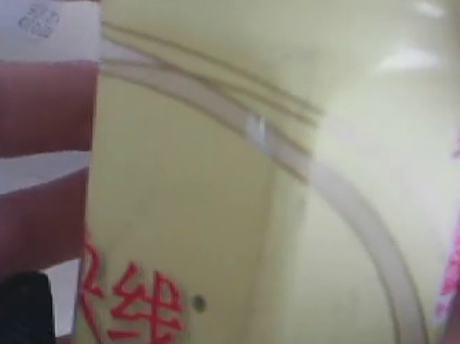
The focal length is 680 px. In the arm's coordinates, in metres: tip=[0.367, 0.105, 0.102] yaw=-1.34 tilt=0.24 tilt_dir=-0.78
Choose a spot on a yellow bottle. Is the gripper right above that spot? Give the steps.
Yellow bottle: at (313, 2)
Going straight down, the gripper lands at: (263, 314)
Offset right in the picture ≈ -0.002 m
Offset up in the picture ≈ 0.056 m
Picture right, in the arm's axes = (cos(yaw), sin(yaw)) = (cos(-1.34), sin(-1.34)) = (0.229, -0.973)
Picture up, in the arm's axes = (-sin(yaw), cos(yaw)) = (0.973, 0.229)
Move = offset right × picture right + offset up × picture up = -0.002 × (0.229, -0.973) + 0.056 × (0.973, 0.229) = (0.054, 0.015) m
Goal = tip + move = (0.367, 0.105) + (0.054, 0.015) = (0.421, 0.120) m
Distance to move = √(0.054² + 0.015²) = 0.056 m
Lined up (within 0.02 m)? 0.056 ≥ 0.02, so no
